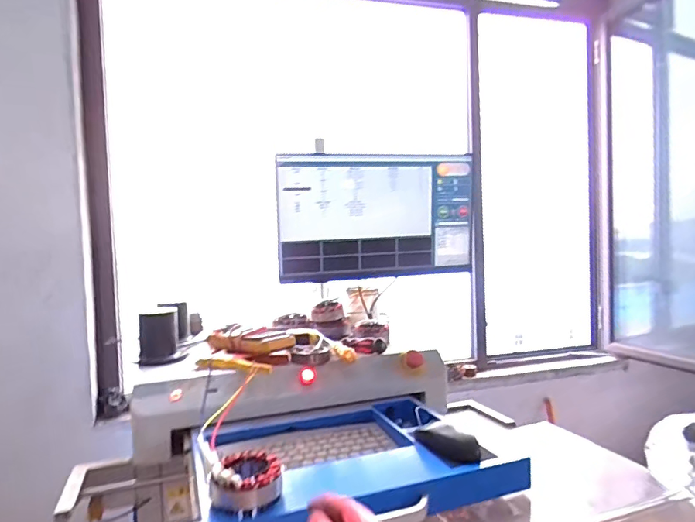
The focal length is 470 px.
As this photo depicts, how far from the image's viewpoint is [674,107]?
197.8cm

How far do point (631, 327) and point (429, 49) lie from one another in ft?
5.32

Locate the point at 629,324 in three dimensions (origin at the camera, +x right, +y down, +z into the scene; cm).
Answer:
(139.1, 31.1, 230.9)

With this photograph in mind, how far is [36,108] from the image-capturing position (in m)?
1.40

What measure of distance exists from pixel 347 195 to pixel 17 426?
1.34 m

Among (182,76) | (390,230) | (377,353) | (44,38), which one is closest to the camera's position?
(377,353)

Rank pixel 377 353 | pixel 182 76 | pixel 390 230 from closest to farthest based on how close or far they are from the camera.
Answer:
pixel 377 353
pixel 390 230
pixel 182 76

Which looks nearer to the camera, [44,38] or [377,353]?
[377,353]

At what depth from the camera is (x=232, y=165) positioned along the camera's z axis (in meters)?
1.71

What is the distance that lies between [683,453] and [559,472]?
404mm

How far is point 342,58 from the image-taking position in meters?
1.95

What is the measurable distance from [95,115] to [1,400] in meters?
0.95

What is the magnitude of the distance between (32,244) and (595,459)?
6.315 ft

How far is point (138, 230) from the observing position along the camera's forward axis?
157.1 cm

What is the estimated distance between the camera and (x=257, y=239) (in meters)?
1.67

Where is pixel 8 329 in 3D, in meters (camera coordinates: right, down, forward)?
(-1.065, 0.215, 1.472)

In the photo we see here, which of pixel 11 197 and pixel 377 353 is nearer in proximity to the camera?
pixel 377 353

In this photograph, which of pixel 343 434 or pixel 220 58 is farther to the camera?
pixel 220 58

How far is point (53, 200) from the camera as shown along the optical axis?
1465mm

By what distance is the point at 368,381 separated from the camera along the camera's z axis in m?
0.90

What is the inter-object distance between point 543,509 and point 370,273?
1.11m

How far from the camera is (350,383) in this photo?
35.12 inches

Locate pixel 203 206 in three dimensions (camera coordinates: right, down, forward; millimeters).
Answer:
(-511, -193, 1658)
